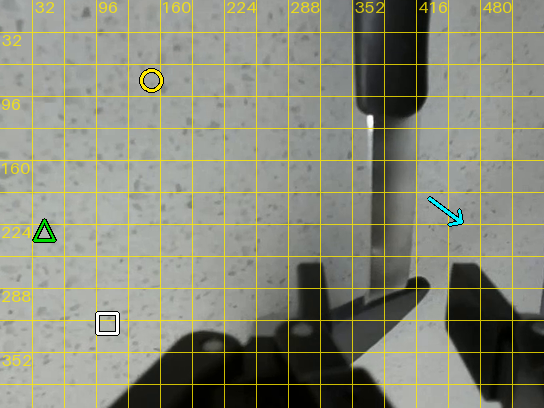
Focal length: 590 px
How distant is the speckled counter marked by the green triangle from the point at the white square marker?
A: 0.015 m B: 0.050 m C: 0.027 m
B
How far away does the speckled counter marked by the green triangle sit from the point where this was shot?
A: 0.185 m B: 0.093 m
A
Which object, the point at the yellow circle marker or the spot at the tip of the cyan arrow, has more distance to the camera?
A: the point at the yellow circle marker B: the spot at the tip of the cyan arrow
B
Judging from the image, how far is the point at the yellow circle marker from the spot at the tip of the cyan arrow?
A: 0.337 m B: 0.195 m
B
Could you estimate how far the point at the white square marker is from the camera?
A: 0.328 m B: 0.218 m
B
